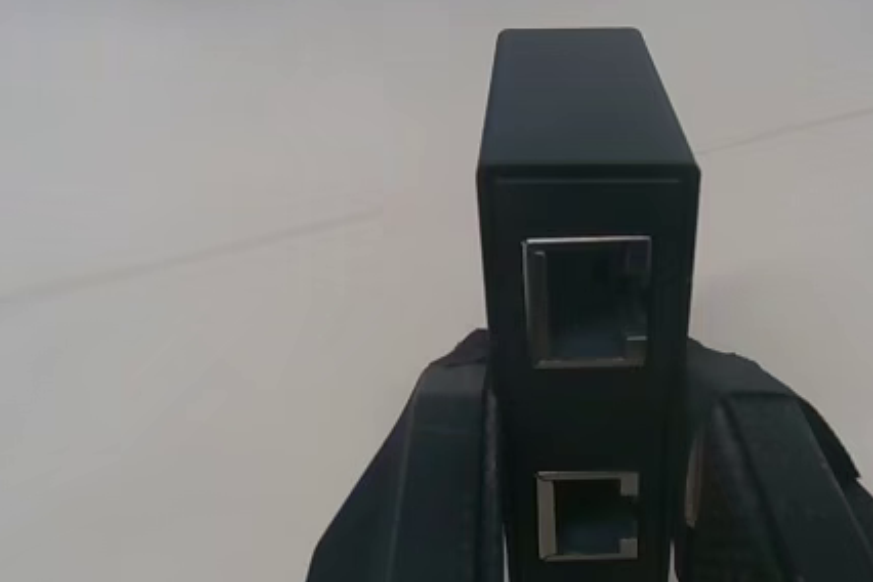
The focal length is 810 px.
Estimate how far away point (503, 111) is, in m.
0.09
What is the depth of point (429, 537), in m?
0.06
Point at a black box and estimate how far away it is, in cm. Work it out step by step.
Pixel: (587, 208)
Opposite edges: (486, 314), (689, 314)
Apparent span = 689 - 486 = 203 px
Real span ≈ 1.9 cm
Distance from the camera = focal length * real span / apparent span = 810 * 1.9 / 203 = 7.6 cm
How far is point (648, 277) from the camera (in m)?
0.08
